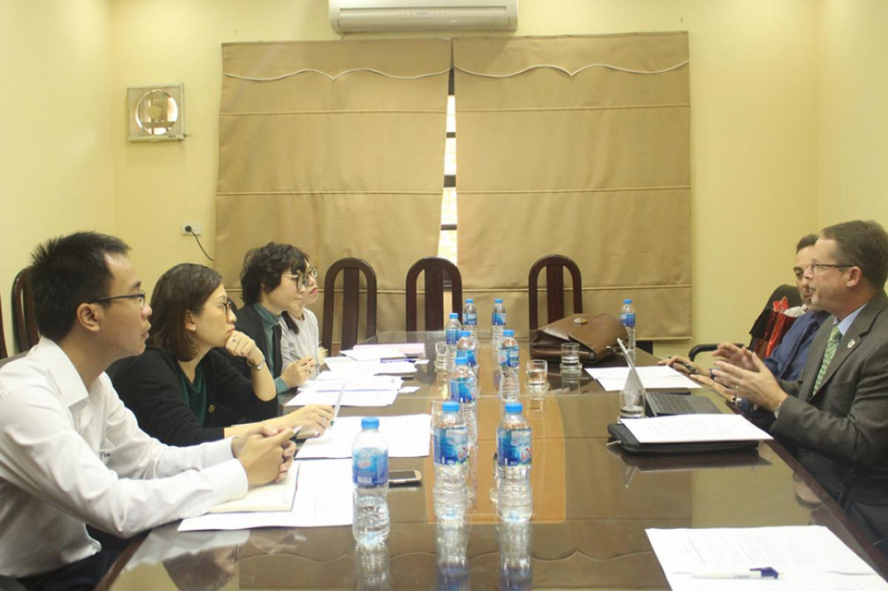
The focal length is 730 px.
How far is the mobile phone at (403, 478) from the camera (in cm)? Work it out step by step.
Edges: (388, 478), (422, 478)
Physical span across the view ≈ 6.8 cm
Apparent span = 422 − 388 = 34 px
Distance from the camera = focal length × physical span ÷ apparent span = 730 × 6.8 ÷ 34 = 146.0 cm
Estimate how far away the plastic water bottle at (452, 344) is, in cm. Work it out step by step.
Edges: (458, 314), (445, 364)
Physical span across the view ≈ 20.8 cm
Apparent span = √((458 − 445)² + (364 − 314)²) = 52 px
Distance from the camera = focal length × physical span ÷ apparent span = 730 × 20.8 ÷ 52 = 292.0 cm
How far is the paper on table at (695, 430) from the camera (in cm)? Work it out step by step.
Edges: (620, 422), (771, 438)
Physical span across the view ≈ 36.0 cm
Apparent span = √((771 − 620)² + (438 − 422)²) = 152 px
Distance from the camera = focal length × physical span ÷ apparent span = 730 × 36.0 ÷ 152 = 172.9 cm
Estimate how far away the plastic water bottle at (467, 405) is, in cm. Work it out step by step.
Edges: (466, 352), (469, 447)
Physical span across the view ≈ 23.3 cm
Apparent span = √((469 − 466)² + (447 − 352)²) = 95 px
Distance from the camera = focal length × physical span ÷ apparent span = 730 × 23.3 ÷ 95 = 179.0 cm
